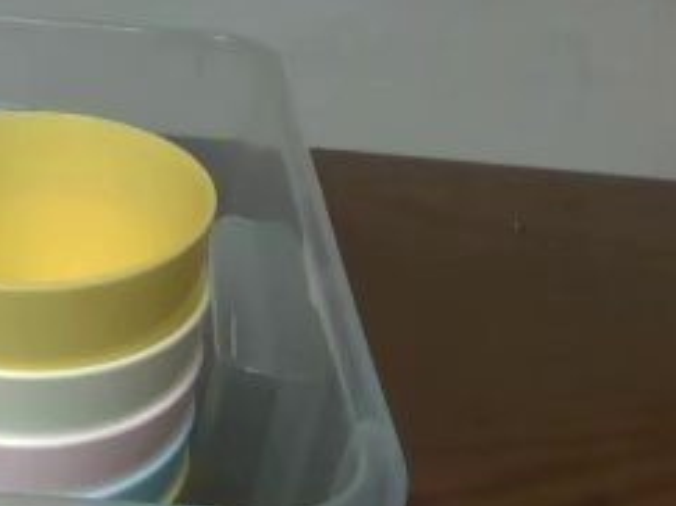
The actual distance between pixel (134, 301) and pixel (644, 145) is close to 57 cm.
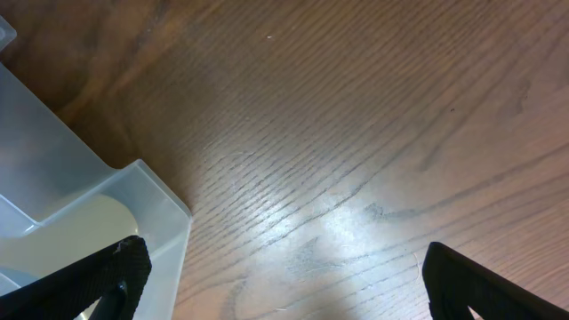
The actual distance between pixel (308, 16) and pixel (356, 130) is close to 8 cm.
